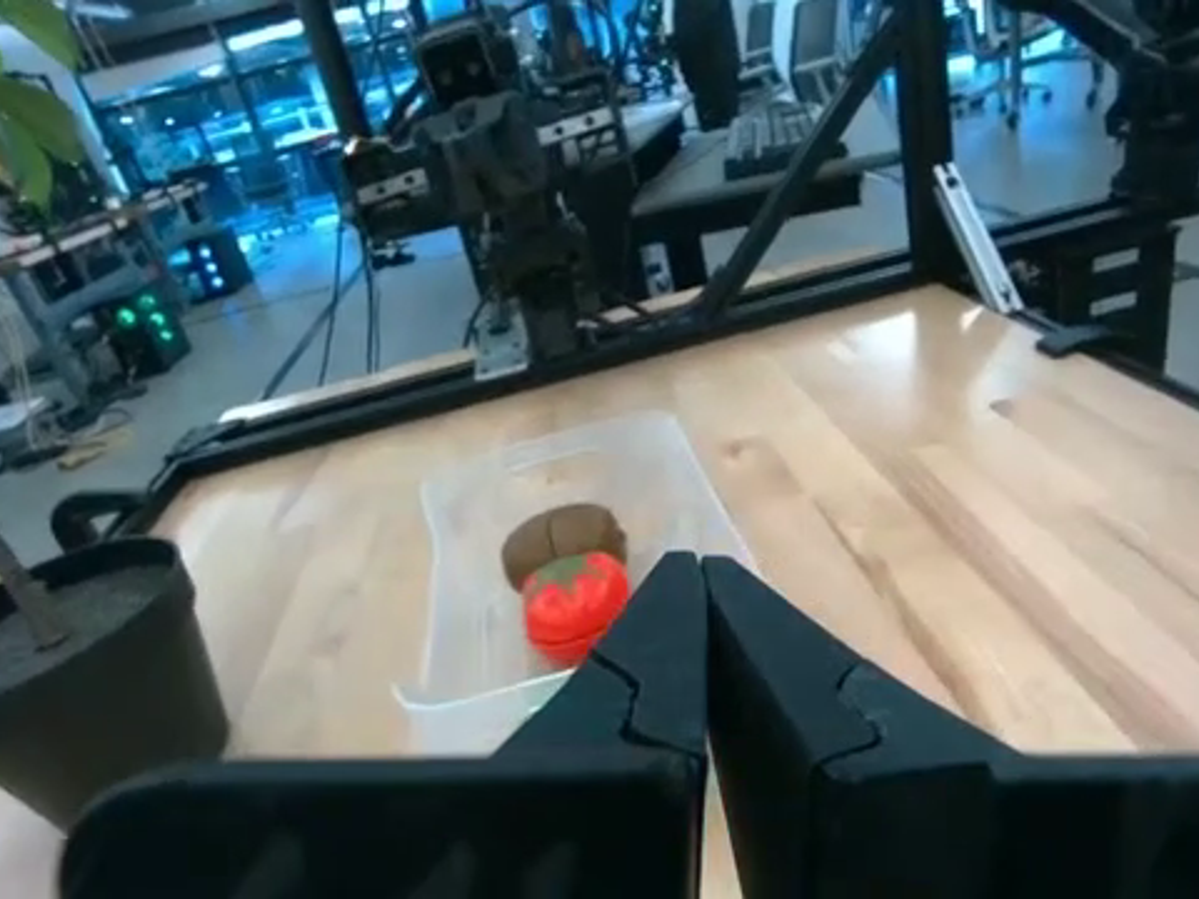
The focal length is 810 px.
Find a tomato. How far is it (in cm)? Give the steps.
Pixel: (573, 590)
Edges: (535, 643), (607, 554)
Span in pixels = sqrt((607 - 535)**2 + (643 - 554)**2) = 114 px
Physical span ~ 5.1 cm
Distance = focal length * physical span / span in pixels = 810 * 5.1 / 114 = 36.2 cm
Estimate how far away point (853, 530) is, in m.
0.446
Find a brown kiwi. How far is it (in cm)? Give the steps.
Pixel: (573, 528)
Edges: (503, 557), (620, 528)
Span in pixels = sqrt((620 - 503)**2 + (557 - 528)**2) = 121 px
Physical span ~ 6.2 cm
Distance = focal length * physical span / span in pixels = 810 * 6.2 / 121 = 41.5 cm
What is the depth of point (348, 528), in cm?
58.3
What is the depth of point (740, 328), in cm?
75.4
